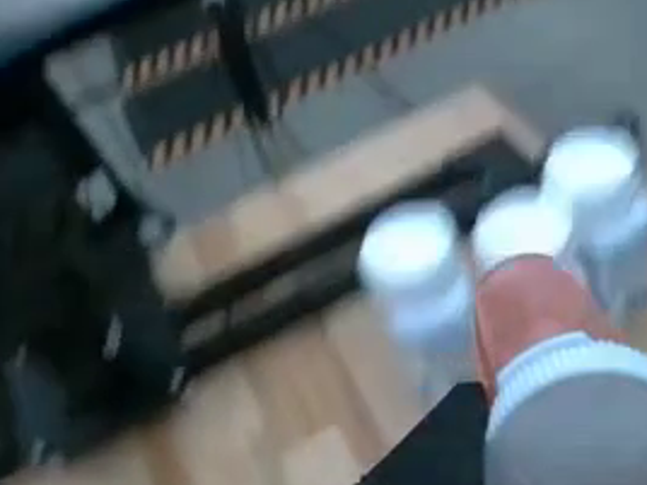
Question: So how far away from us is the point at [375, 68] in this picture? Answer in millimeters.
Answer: 2222 millimetres.

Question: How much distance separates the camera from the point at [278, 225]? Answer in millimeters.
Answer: 734 millimetres.

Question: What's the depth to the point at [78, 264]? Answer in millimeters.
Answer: 541 millimetres.

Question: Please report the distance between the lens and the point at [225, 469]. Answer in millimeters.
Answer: 564 millimetres.

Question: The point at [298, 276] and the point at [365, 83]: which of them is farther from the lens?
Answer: The point at [365, 83].

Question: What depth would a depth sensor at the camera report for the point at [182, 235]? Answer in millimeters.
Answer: 769 millimetres.

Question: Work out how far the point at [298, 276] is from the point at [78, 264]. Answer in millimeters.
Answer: 190 millimetres.

